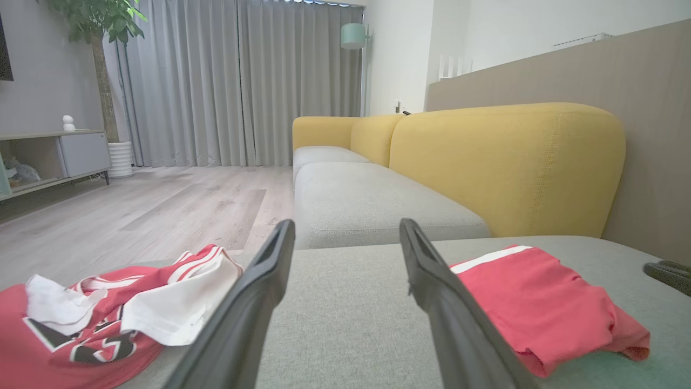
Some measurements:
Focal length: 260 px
- Estimate how far from the lens the shorts near [540, 302] is. Reply in plain English.
- The camera sees the shorts near [540, 302] at a depth of 0.9 ft.
- Say whether the spot at [174, 39] is located less than 20 ft from the camera that shot this.
- yes
- quick q: the spot at [337, 81] under 9 ft from the cam?
- no
- please estimate depth for the spot at [115, 186]
Reply in plain English.
- The spot at [115, 186] has a depth from the camera of 7.7 ft.
